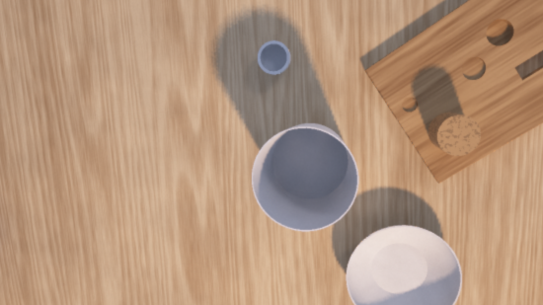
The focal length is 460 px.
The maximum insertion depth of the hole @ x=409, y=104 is 0.3 centimeters.
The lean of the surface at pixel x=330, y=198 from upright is 4°.
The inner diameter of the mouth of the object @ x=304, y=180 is 8.4 centimeters.
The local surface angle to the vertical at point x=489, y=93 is 90°.
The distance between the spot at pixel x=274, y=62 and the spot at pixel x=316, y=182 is 12.4 centimeters.
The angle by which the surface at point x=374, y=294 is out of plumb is 57°.
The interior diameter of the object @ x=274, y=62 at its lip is 2.5 centimeters.
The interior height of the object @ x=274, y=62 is 1.6 centimeters.
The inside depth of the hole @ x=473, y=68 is 0.4 centimeters.
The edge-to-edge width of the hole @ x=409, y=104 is 1.4 centimeters.
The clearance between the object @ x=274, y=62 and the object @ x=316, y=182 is 5.1 centimeters.
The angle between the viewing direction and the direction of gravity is 11°.
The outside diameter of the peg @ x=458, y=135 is 3.5 centimeters.
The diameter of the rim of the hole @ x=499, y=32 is 2.3 centimeters.
